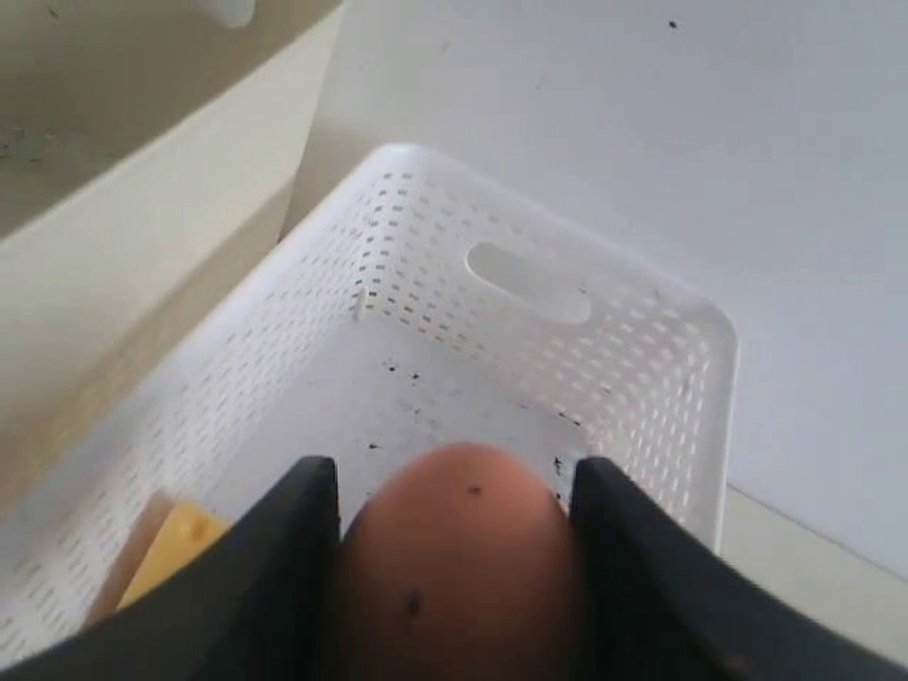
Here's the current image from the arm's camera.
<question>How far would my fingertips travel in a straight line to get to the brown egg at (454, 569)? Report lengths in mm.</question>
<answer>The brown egg at (454, 569) is located 28 millimetres from the end effector's fingertips.</answer>
